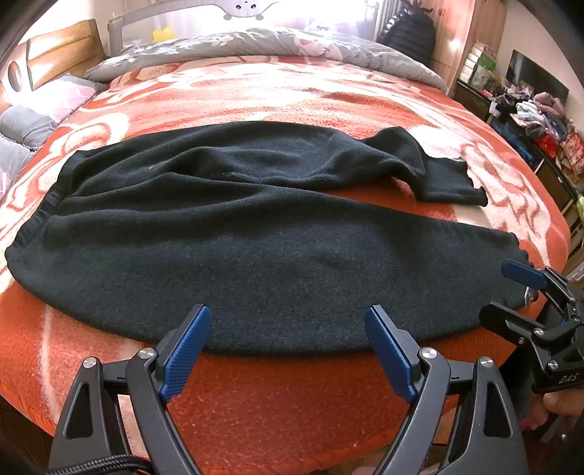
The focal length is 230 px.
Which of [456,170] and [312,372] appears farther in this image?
[456,170]

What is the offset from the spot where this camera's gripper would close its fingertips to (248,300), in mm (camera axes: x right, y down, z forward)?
(-26, 4, 23)

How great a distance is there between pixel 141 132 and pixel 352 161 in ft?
1.205

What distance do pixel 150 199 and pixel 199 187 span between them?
56mm

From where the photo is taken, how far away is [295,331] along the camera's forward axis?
14.4 cm

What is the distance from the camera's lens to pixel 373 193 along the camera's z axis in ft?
0.743

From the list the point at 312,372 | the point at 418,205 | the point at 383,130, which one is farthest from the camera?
the point at 383,130

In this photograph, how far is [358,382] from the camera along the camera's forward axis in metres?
0.133

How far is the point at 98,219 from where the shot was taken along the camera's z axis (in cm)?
18.0

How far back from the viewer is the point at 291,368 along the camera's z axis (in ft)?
0.450

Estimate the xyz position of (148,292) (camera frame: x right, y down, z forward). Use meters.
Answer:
(-0.108, 0.037, 0.150)

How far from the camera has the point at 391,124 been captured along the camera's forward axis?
1.218 feet

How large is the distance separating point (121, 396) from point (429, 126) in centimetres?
68.4

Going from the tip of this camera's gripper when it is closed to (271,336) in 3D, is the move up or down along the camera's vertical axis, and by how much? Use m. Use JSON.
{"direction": "down", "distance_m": 0.025}

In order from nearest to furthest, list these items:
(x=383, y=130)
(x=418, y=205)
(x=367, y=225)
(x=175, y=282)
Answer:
(x=175, y=282)
(x=367, y=225)
(x=418, y=205)
(x=383, y=130)

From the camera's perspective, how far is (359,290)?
162 millimetres

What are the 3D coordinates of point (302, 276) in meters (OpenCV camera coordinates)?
(0.012, 0.022, 0.166)

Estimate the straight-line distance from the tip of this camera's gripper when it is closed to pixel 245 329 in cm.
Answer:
3.7

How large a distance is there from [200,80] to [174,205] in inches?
21.73

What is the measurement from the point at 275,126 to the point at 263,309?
0.253m

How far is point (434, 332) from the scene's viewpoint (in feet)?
0.469

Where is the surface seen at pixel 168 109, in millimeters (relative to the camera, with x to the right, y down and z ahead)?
(-253, -293, 369)

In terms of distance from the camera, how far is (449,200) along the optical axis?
0.233 m

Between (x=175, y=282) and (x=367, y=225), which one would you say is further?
(x=367, y=225)

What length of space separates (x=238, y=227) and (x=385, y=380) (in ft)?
0.554

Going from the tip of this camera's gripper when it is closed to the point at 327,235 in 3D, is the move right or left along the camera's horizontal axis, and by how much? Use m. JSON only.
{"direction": "right", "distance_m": 0.034}

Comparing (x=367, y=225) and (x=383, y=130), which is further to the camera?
(x=383, y=130)
